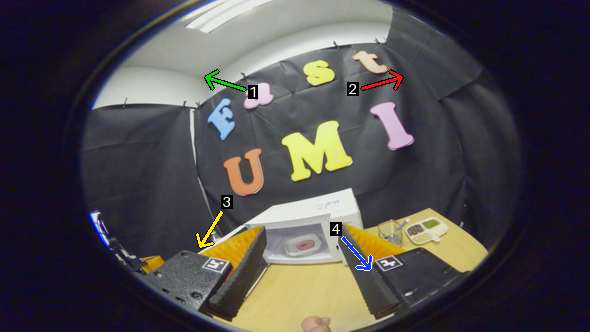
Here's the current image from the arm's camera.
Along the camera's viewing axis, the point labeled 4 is 2.6 in out.
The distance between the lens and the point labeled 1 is 65.7 in.
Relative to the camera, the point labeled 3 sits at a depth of 30.7 in.
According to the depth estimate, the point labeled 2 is 23.6 in from the camera.
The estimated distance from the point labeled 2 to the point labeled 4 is 44.8 in.
